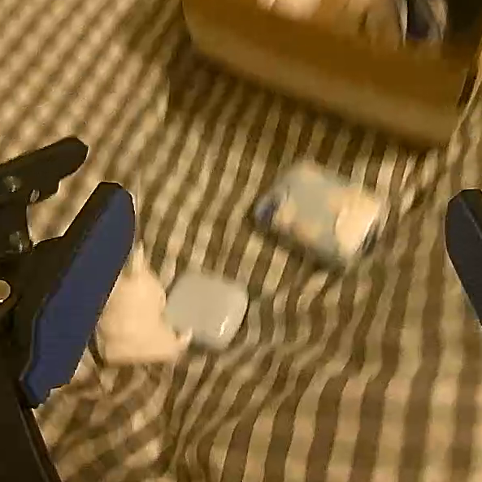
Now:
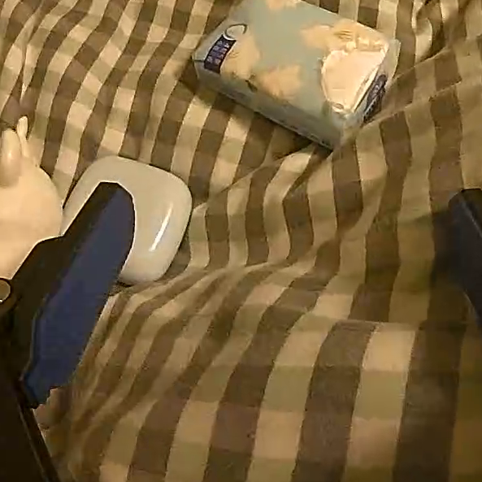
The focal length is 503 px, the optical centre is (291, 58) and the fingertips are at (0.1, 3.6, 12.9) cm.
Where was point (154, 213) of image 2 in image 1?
[224, 306]
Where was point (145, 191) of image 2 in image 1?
[218, 293]
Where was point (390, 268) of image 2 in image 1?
[363, 350]
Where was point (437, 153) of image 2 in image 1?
[398, 288]
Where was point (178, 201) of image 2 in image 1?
[240, 299]
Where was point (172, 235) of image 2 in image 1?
[237, 321]
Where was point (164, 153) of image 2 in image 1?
[232, 268]
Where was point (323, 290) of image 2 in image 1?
[329, 361]
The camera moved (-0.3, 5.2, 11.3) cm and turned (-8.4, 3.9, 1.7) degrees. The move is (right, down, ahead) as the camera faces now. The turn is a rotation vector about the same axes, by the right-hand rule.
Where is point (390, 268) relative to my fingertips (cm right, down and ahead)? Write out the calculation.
Match in image 1: (363, 350)
Lens distortion: too large to triangulate
Depth ≈ 11.2 cm
Right of the camera ≈ 2.4 cm
Down from the camera ≈ 5.1 cm
Offset = (right, down, depth) - fingertips = (2.4, 5.1, 11.2) - (0.1, 3.6, 12.9) = (2.3, 1.5, -1.7) cm
Is that point where the fingertips would close? maybe
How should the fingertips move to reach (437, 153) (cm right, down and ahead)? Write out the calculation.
Match in image 1: (398, 288)
Lens distortion: too large to triangulate
Depth ≈ 13.8 cm
Right of the camera ≈ 4.2 cm
Down from the camera ≈ 2.7 cm
Offset = (right, down, depth) - fingertips = (4.2, 2.7, 13.8) - (0.1, 3.6, 12.9) = (4.1, -0.9, 0.9) cm
Is that point where the fingertips would close? maybe
